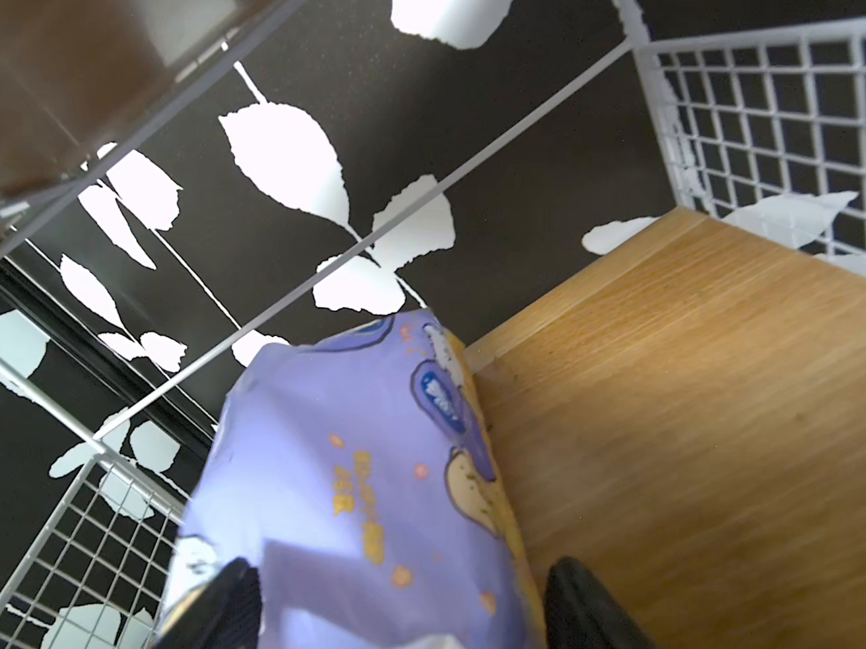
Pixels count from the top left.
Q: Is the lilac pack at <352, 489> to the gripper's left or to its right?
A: left
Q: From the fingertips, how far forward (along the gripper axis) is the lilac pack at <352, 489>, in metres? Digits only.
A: 0.021
